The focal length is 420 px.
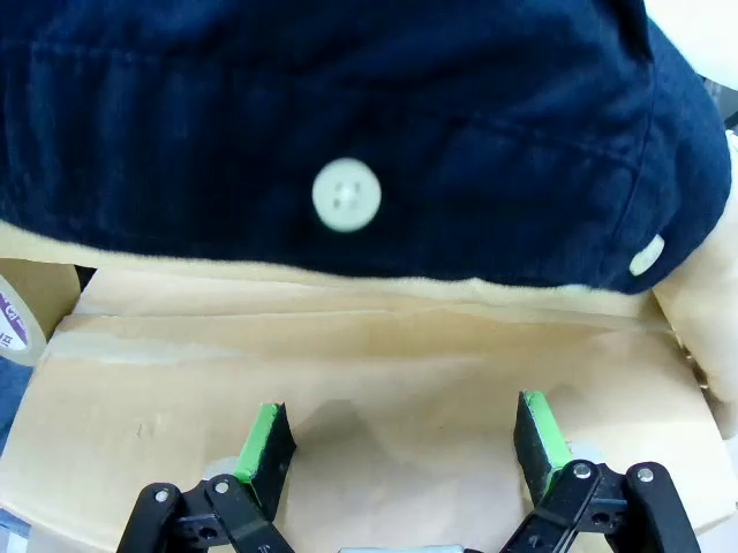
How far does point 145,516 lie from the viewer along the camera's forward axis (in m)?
0.080

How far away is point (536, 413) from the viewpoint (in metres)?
0.123

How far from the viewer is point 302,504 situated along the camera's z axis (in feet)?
0.469

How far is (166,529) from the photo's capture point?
7.9 cm

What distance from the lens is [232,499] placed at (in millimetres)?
92

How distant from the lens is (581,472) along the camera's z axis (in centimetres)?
8.8

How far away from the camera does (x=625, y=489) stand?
8.1cm

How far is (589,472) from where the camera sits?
87 mm

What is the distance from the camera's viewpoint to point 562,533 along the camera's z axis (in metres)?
0.074
